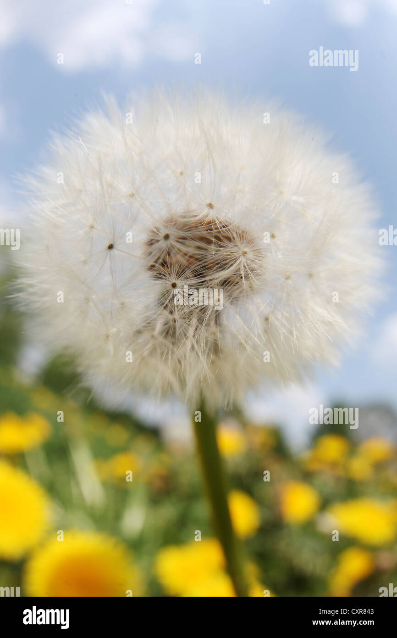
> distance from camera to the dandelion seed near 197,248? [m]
0.067 m
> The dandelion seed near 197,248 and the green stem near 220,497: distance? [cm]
3.4 cm
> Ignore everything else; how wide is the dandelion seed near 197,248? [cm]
4.4 cm
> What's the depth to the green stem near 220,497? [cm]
7.5 cm
